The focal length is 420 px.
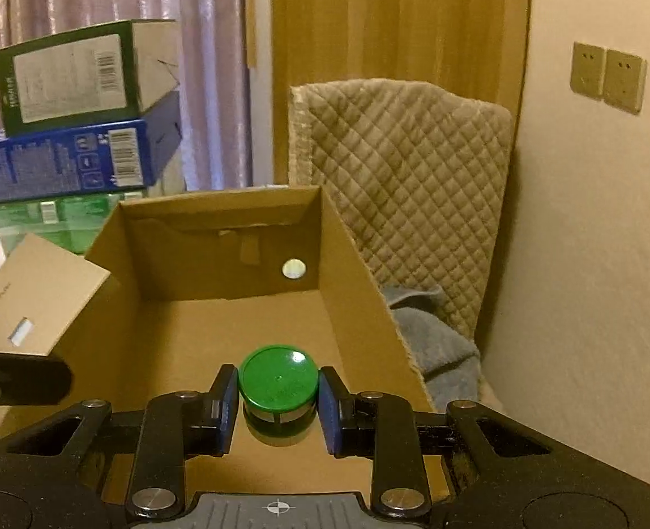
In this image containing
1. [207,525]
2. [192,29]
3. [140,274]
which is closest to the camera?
[207,525]

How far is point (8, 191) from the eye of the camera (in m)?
0.47

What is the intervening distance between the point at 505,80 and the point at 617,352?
0.54 m

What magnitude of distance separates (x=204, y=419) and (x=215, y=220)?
0.35m

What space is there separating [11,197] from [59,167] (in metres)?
0.10

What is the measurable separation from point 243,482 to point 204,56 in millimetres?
1462

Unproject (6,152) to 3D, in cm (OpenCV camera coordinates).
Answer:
(-42.0, -15.5, 43.6)

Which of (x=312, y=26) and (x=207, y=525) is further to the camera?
(x=312, y=26)

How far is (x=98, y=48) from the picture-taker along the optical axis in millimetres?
400

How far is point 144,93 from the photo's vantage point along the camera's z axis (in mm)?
457

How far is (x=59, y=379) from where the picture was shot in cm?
13.0

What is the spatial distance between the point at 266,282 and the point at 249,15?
2.589 ft

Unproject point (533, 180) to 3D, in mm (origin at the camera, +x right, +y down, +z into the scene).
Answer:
(423, -169, 770)

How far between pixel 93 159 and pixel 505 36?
75.0 cm

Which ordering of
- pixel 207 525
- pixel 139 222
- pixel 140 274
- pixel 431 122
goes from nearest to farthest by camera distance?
1. pixel 207 525
2. pixel 139 222
3. pixel 140 274
4. pixel 431 122

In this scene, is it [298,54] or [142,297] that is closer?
[142,297]

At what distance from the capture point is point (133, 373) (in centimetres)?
36.0

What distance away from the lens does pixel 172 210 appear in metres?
0.40

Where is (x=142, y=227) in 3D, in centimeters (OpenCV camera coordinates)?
(-18.6, -3.9, 40.6)

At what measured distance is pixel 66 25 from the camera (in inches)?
44.08

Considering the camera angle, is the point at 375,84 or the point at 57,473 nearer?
the point at 57,473

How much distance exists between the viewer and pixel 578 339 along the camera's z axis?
26.10 inches

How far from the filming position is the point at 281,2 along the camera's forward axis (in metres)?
0.59
